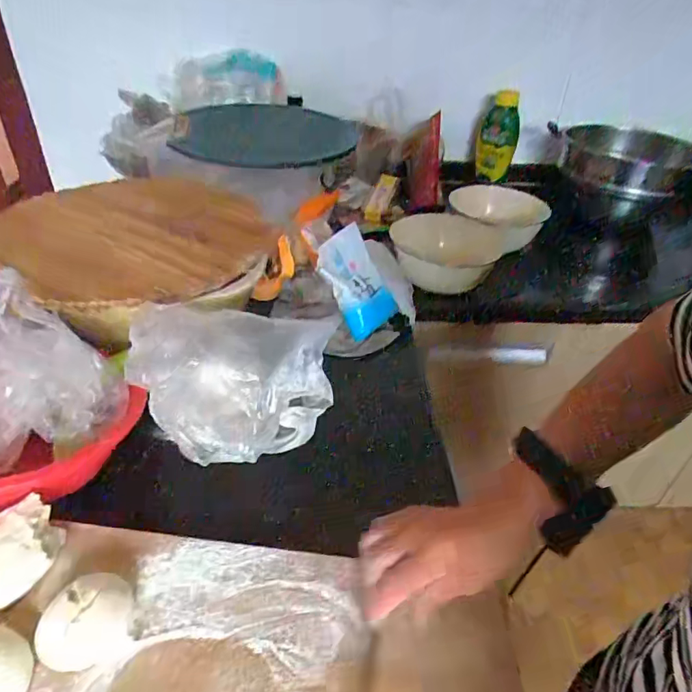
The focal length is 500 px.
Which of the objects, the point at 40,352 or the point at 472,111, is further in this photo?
the point at 472,111

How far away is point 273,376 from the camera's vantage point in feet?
1.908

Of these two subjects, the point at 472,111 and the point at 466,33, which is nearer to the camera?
the point at 466,33

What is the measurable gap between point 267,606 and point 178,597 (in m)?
0.076

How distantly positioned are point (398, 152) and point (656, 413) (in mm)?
853

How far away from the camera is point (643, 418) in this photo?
0.427 m

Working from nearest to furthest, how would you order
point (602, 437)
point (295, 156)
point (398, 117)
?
1. point (602, 437)
2. point (295, 156)
3. point (398, 117)

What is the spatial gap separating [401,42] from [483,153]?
20.24 inches

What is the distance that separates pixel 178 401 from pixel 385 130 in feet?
2.434

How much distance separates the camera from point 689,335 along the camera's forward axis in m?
0.353

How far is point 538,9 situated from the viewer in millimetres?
896

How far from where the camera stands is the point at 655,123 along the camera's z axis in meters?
1.206

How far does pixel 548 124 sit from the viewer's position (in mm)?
1206

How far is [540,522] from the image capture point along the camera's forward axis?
0.430 metres

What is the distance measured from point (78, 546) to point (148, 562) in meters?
0.060

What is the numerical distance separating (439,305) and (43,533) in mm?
637

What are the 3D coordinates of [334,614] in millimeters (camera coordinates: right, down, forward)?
(-10, 225, 422)

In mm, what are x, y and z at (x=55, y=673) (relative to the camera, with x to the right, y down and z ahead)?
(-215, 242, 372)

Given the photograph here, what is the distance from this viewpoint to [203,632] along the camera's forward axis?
40.8 cm

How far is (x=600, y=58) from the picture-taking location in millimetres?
1083

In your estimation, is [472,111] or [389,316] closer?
[389,316]

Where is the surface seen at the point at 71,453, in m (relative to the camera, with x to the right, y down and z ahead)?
(-0.276, 0.107, 0.505)

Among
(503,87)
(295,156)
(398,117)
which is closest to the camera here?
(295,156)
